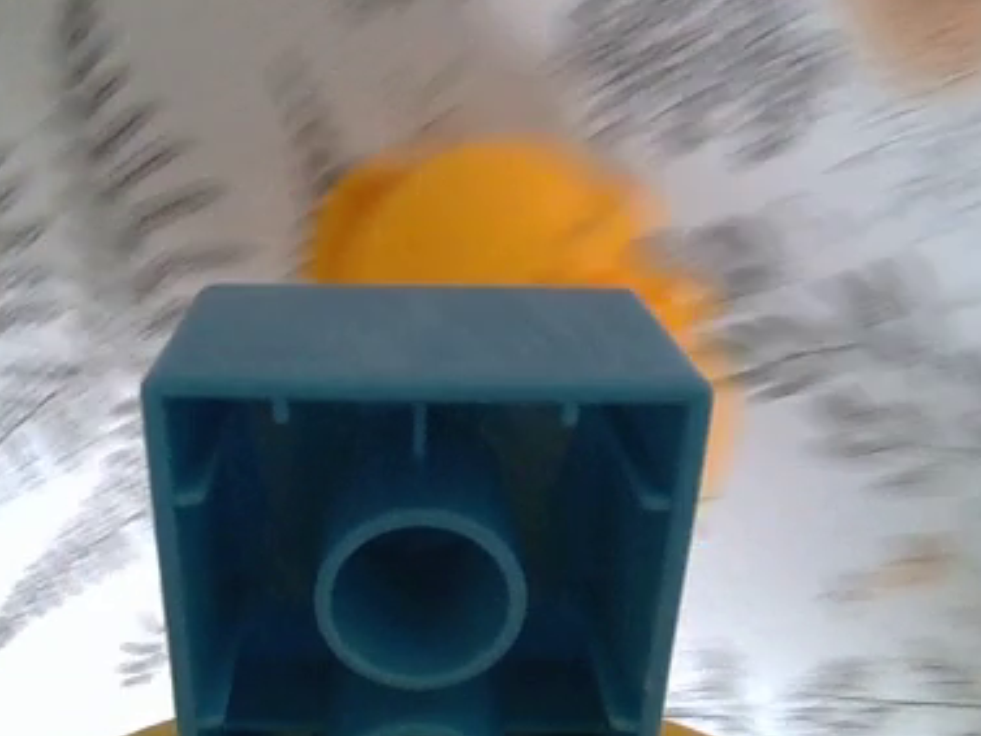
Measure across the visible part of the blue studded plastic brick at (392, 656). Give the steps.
True size ~ 3.0 cm
Opposite edges: (173, 656), (667, 656)
Size in the image = 667 - 173 = 494 px
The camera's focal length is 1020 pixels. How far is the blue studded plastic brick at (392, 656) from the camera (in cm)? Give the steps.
Distance from the camera = focal length * true size / size in the image = 1020 * 3.0 / 494 = 6.2 cm
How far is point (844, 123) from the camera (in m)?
0.172
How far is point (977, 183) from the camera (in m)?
0.182
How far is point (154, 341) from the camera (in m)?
0.151
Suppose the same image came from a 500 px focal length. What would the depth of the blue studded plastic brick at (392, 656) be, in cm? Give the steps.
Distance from the camera = focal length * true size / size in the image = 500 * 3.0 / 494 = 3.0 cm
